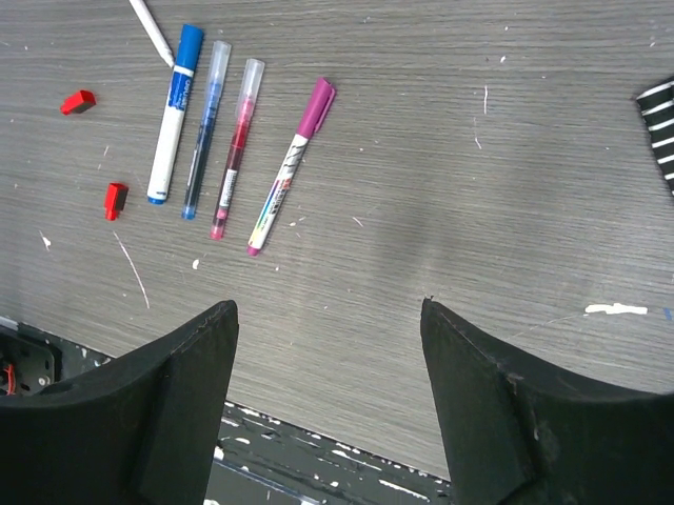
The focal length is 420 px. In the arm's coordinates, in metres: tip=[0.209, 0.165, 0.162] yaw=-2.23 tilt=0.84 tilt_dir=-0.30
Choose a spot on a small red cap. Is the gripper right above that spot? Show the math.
Small red cap: at (116, 199)
Where the gripper would land: (407, 263)
Error right in the picture ≈ -0.258 m
Error up in the picture ≈ 0.048 m
Picture right, in the arm's axes = (cos(yaw), sin(yaw)) = (cos(-2.23), sin(-2.23)) = (-0.612, -0.790)
Picture up, in the arm's axes = (-sin(yaw), cos(yaw)) = (0.790, -0.612)
Move = error right × picture right + error up × picture up = -0.258 × (-0.612, -0.790) + 0.048 × (0.790, -0.612) = (0.196, 0.174) m
New position = tip + move = (0.209, 0.165) + (0.196, 0.174) = (0.405, 0.339) m
Distance to move = √(0.196² + 0.174²) = 0.262 m
Lined up (within 0.02 m)? 0.262 ≥ 0.02, so no
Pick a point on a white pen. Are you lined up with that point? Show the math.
White pen: at (164, 53)
Where the gripper would land: (407, 263)
Error right in the picture ≈ -0.196 m
Error up in the picture ≈ 0.165 m
Picture right, in the arm's axes = (cos(yaw), sin(yaw)) = (cos(-2.23), sin(-2.23)) = (-0.612, -0.790)
Picture up, in the arm's axes = (-sin(yaw), cos(yaw)) = (0.790, -0.612)
Move = error right × picture right + error up × picture up = -0.196 × (-0.612, -0.790) + 0.165 × (0.790, -0.612) = (0.250, 0.054) m
New position = tip + move = (0.209, 0.165) + (0.250, 0.054) = (0.459, 0.219) m
Distance to move = √(0.250² + 0.054²) = 0.256 m
Lined up (within 0.02 m)? 0.256 ≥ 0.02, so no
